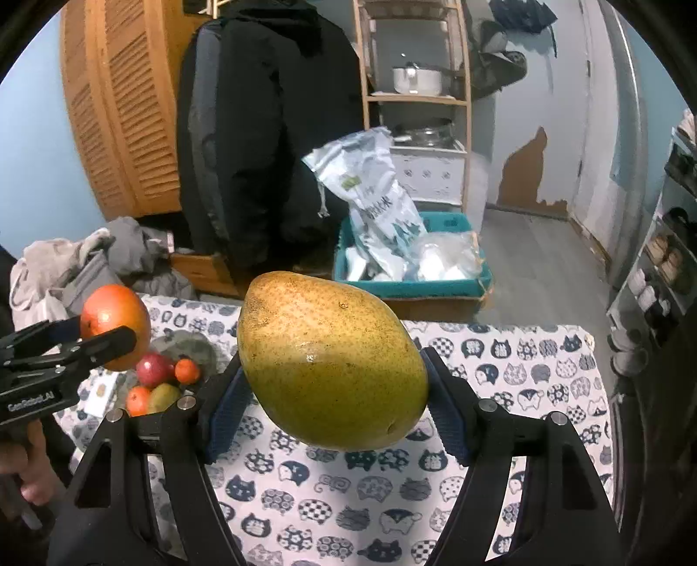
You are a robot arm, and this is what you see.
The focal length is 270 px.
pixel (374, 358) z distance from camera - 8.3 cm
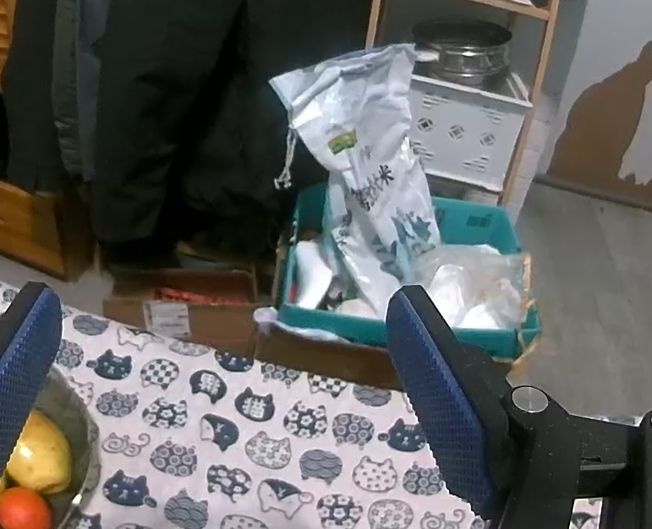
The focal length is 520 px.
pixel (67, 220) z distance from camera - 92.8 cm
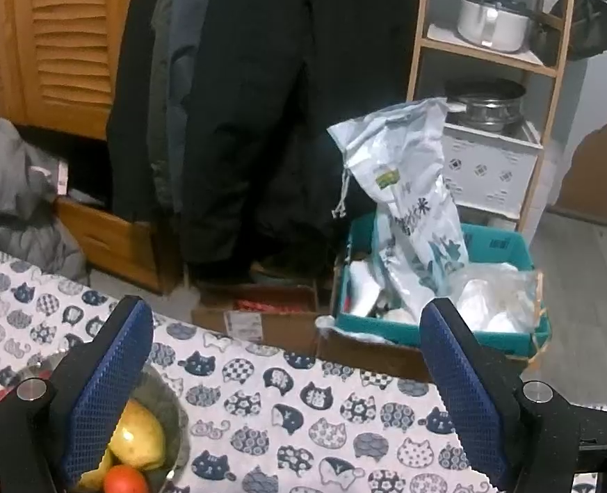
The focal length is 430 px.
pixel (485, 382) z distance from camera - 8.2 cm
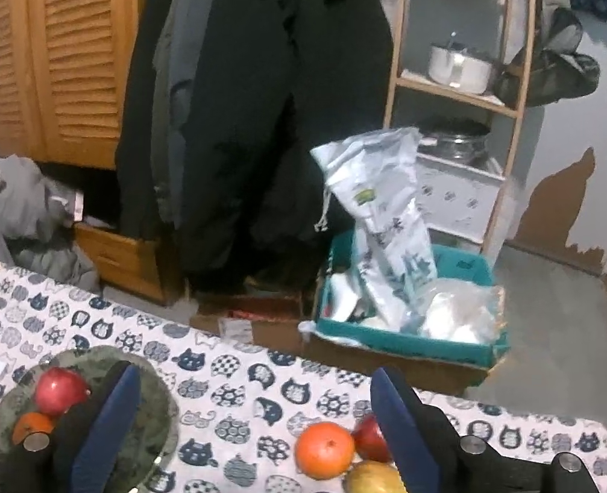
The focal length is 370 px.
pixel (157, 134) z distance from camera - 64.0 cm
